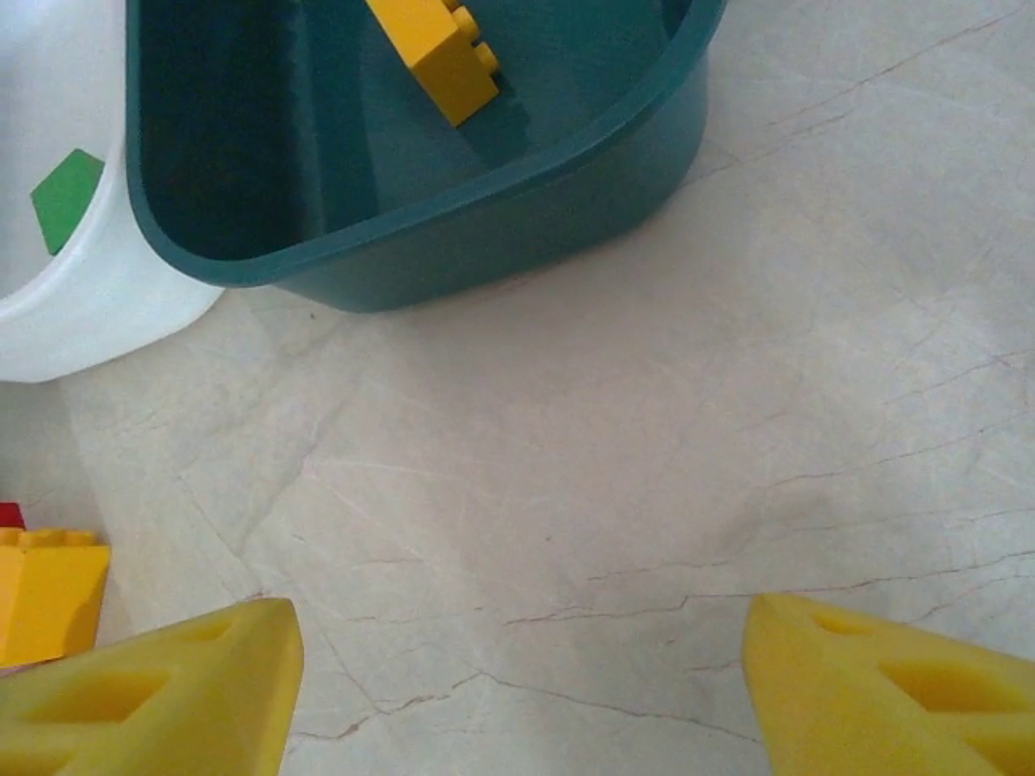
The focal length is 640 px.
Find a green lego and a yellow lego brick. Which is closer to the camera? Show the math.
Green lego: pixel (67, 198), depth ≈ 26.5 cm
Yellow lego brick: pixel (434, 52), depth ≈ 18.7 cm
Depths: 18.7 < 26.5
Closer to the camera: yellow lego brick
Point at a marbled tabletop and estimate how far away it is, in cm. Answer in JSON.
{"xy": [647, 453], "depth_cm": 17.3}
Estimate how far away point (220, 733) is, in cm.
7.0
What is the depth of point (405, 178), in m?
0.22
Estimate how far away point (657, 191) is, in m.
0.17
